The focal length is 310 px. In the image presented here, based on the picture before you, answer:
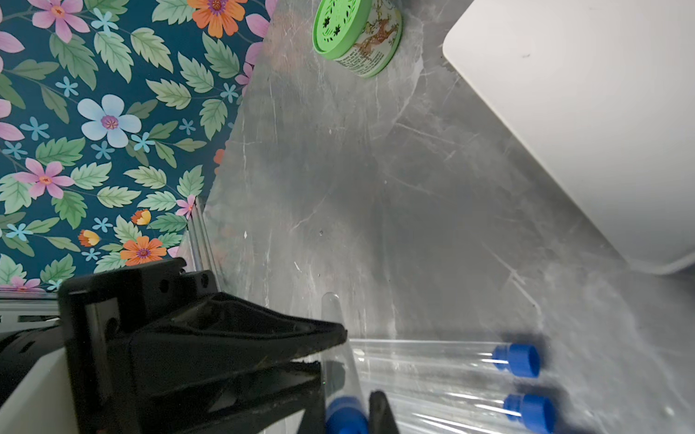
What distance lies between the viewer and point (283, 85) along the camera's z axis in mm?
446

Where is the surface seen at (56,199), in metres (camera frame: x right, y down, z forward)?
(-0.554, -0.030, 0.579)

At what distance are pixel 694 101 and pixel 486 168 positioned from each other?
104 mm

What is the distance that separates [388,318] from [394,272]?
33 millimetres

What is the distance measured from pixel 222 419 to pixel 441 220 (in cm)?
17.0

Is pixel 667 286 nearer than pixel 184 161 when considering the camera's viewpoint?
Yes

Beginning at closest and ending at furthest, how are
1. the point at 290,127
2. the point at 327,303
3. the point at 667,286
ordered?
the point at 667,286 → the point at 327,303 → the point at 290,127

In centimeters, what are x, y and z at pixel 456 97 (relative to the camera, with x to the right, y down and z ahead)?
(7.8, -7.9, 23.2)

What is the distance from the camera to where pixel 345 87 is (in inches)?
13.21

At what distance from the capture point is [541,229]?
17.5 cm

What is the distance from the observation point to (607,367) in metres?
0.144

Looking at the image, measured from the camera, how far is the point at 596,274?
0.154 m

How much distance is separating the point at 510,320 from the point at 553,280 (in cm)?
3.1

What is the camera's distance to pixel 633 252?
10.5cm

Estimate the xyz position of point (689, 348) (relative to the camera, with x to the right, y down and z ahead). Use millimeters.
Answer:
(137, 50, 128)

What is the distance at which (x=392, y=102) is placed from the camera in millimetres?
280

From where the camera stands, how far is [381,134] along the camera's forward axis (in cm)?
28.1

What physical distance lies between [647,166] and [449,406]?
0.156 meters

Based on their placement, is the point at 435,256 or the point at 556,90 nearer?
the point at 556,90

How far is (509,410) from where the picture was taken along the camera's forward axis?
0.524 feet

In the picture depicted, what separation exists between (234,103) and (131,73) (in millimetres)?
170

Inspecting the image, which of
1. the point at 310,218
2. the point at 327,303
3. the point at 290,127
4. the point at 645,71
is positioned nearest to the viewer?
the point at 645,71

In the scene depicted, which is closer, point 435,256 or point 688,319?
point 688,319
